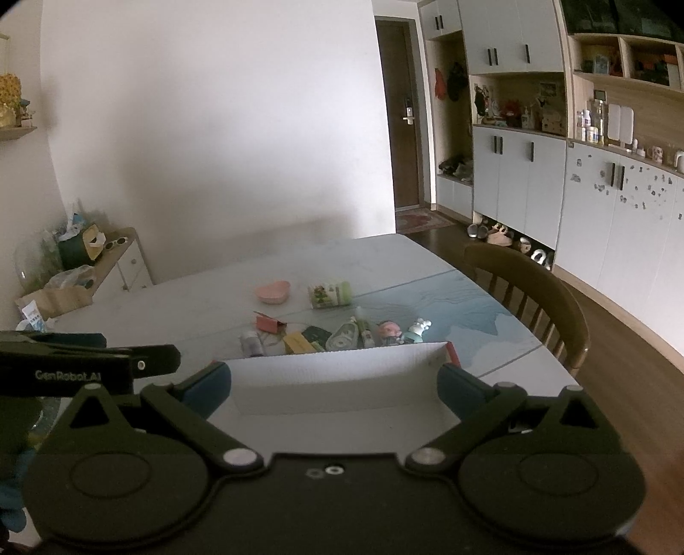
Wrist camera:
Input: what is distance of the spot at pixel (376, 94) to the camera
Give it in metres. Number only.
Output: 1.30
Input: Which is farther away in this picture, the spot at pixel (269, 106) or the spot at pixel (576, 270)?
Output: spot at pixel (576, 270)
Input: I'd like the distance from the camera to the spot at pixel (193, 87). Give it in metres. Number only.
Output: 1.07
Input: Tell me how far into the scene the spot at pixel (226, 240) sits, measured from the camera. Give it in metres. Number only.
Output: 1.44
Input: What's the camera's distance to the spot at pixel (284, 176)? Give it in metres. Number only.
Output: 1.38
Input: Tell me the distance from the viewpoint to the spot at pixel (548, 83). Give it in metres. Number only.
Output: 1.58
